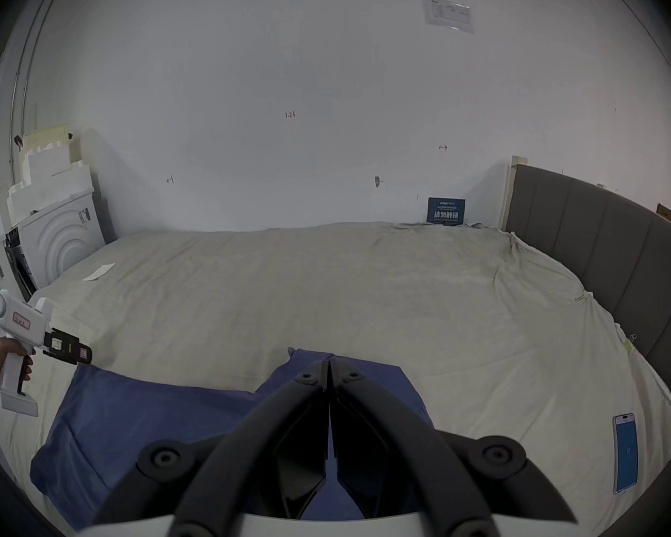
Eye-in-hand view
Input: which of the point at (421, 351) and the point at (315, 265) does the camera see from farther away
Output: point at (315, 265)
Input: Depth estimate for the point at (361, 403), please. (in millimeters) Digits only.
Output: 70
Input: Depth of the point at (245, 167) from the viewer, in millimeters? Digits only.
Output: 869
